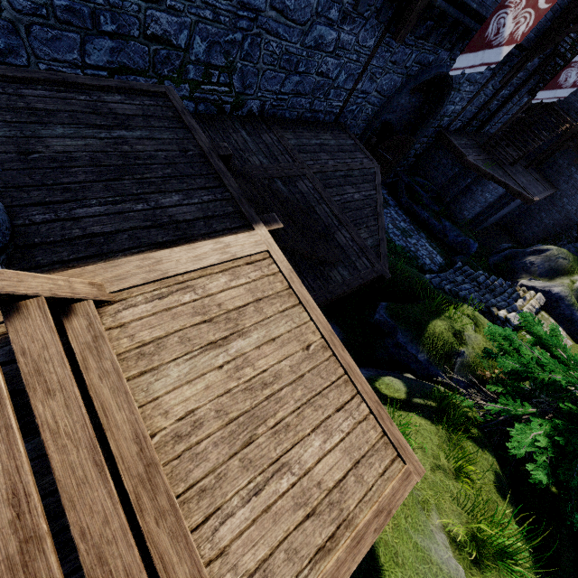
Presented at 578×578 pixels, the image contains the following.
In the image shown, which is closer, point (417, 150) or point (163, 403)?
point (163, 403)

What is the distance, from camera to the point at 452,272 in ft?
50.2

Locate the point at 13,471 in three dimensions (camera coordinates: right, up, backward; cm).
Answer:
(-130, -87, -137)

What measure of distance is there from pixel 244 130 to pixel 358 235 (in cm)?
446

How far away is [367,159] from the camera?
1068 centimetres

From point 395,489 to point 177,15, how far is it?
342 inches

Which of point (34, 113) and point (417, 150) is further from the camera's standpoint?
point (417, 150)

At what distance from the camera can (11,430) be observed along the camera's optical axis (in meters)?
1.44

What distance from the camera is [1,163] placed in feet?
8.91

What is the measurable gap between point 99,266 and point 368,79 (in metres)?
11.5

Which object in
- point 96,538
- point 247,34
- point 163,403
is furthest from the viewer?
point 247,34

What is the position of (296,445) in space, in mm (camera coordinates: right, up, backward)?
(67, -1364, -2516)

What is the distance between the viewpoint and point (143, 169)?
3.38m

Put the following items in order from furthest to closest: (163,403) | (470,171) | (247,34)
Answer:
(470,171)
(247,34)
(163,403)

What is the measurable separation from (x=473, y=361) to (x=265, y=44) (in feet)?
32.3

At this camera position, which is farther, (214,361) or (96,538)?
(214,361)

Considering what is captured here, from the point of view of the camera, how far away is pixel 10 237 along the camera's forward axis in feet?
7.78

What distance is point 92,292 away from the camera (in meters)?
2.35

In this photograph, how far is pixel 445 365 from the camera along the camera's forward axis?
7.81m

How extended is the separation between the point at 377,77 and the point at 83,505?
521 inches

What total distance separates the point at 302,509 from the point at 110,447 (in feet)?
4.94

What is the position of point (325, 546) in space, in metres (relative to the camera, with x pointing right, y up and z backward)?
(0.28, -1.98, -2.22)

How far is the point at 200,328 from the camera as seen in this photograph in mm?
2695
